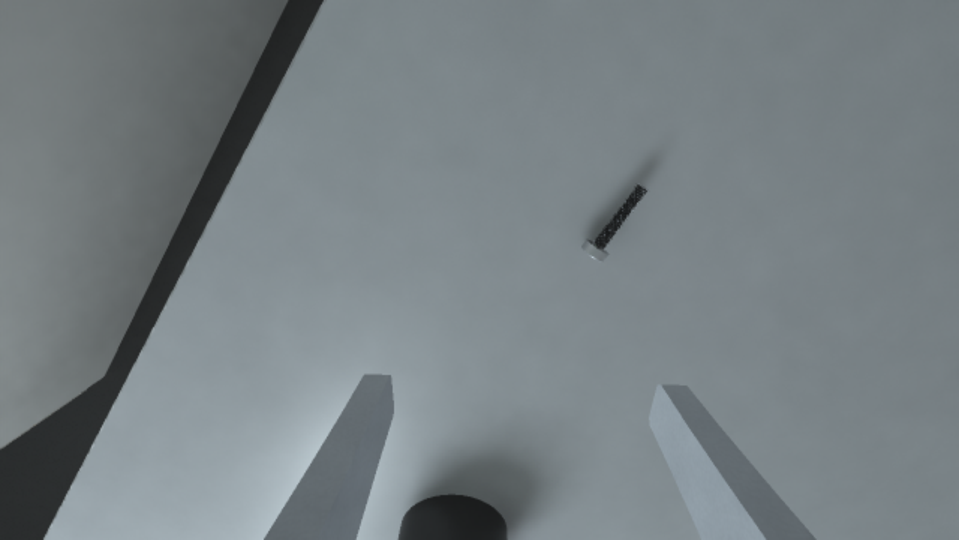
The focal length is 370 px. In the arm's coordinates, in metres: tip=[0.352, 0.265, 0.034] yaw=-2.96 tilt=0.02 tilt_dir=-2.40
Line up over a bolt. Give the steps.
Bolt: at (613, 224)
Spot straight below the gripper: (502, 245)
Gap right in the image ≈ 0.060 m
Gap up in the image ≈ 0.017 m
Image right, in the arm's axes = (cos(yaw), sin(yaw)) = (cos(-2.96), sin(-2.96)) = (-0.984, -0.181)
Image up, in the arm's axes = (-sin(yaw), cos(yaw)) = (0.181, -0.984)
Move = gap right × image right + gap up × image up = 0.060 × (-0.984, -0.181) + 0.017 × (0.181, -0.984) = (-0.056, -0.028) m
Target = tip + move = (0.352, 0.265) + (-0.056, -0.028) = (0.296, 0.237) m
Distance to move = √((-0.056)² + (-0.028)²) = 0.063 m
Lined up before moving (within 0.02 m)? 0.063 ≥ 0.02, so no
